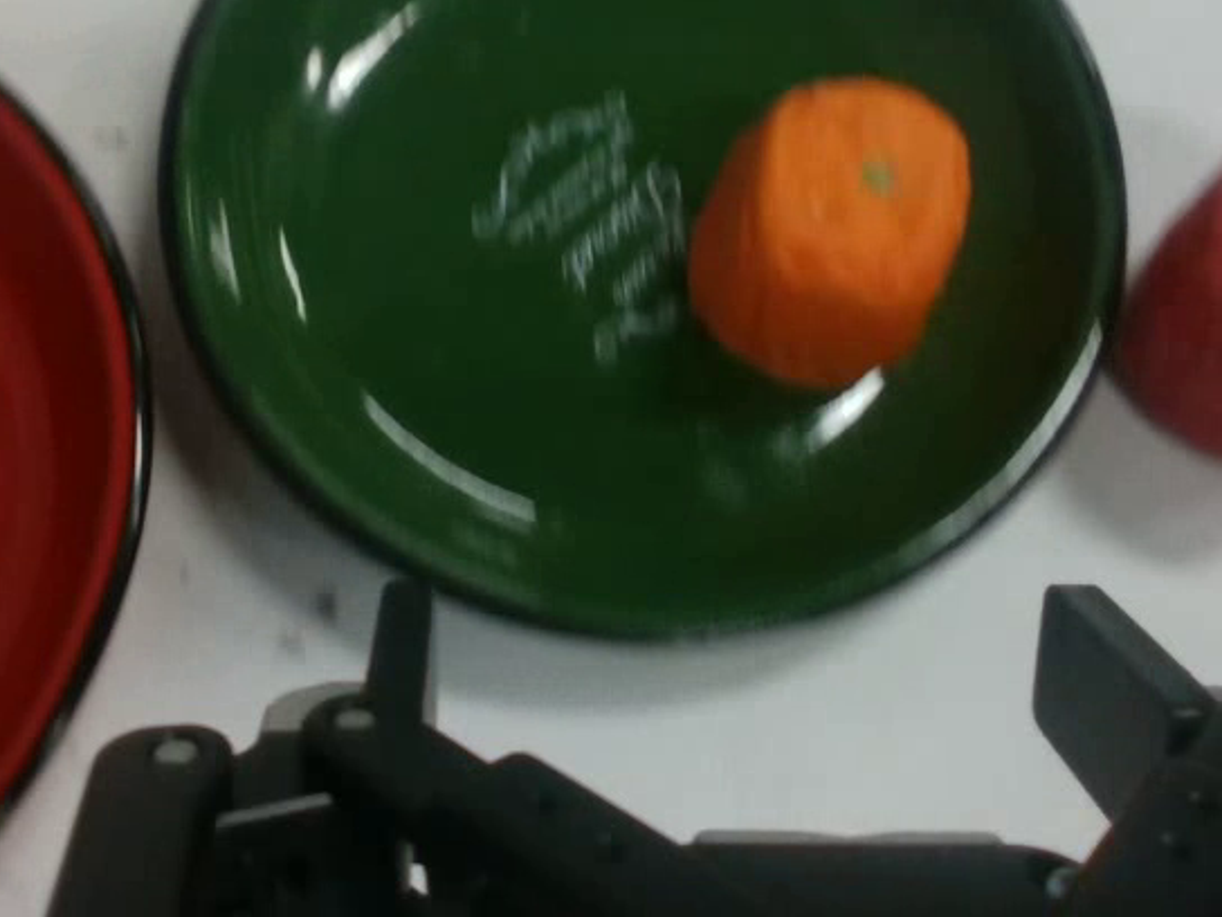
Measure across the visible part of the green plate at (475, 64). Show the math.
True size ≈ 21.7 cm
Opposite edges: (167, 237), (1124, 237)
Size in pixels = 1124 - 167 = 957 px
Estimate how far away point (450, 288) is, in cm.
33.1
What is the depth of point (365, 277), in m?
0.331
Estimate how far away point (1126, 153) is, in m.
0.353
